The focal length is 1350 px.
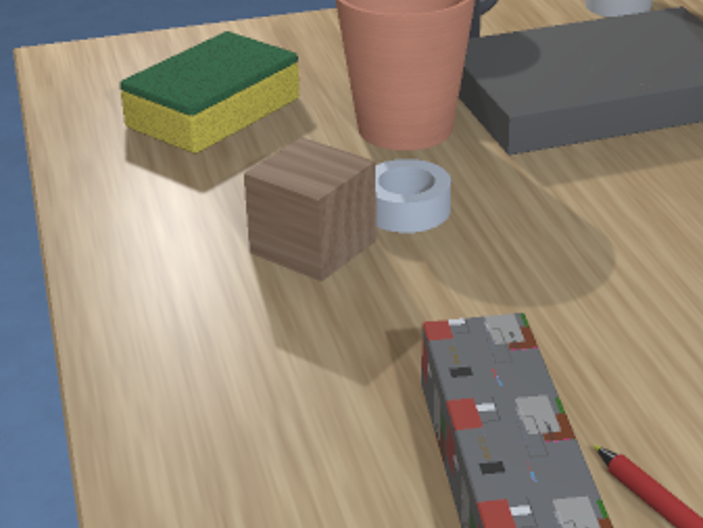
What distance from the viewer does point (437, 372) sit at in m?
0.583

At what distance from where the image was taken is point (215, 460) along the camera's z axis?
0.595m

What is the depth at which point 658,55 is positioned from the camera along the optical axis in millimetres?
876

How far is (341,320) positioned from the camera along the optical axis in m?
0.682

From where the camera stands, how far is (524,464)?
0.531 metres

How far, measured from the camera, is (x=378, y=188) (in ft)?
2.476

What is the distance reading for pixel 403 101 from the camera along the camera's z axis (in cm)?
80.8

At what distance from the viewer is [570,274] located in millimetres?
712
